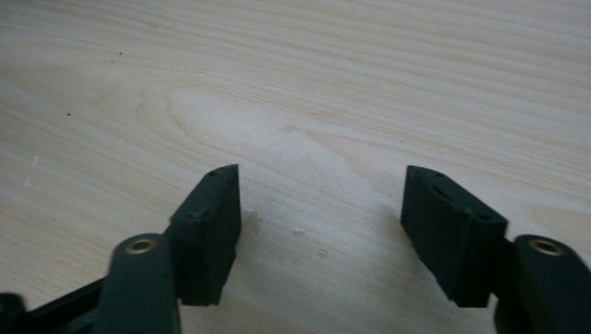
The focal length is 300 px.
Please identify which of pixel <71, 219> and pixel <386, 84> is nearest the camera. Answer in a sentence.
Of pixel <386, 84> and pixel <71, 219>, the one nearer the lens is pixel <71, 219>.

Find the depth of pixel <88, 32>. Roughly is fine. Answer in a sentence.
The z-distance from the camera to pixel <88, 32> is 165 millimeters.

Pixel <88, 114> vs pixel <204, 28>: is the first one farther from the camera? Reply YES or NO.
NO

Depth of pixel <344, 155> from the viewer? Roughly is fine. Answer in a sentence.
The camera depth at pixel <344, 155> is 122 millimeters.

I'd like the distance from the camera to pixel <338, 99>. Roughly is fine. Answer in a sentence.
The picture puts pixel <338, 99> at a depth of 138 millimeters.

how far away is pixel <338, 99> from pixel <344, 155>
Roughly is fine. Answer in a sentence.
The vector from pixel <344, 155> to pixel <338, 99> has a length of 30 millimeters.

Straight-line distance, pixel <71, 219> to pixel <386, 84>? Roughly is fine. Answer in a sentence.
The distance from pixel <71, 219> to pixel <386, 84> is 142 millimeters.

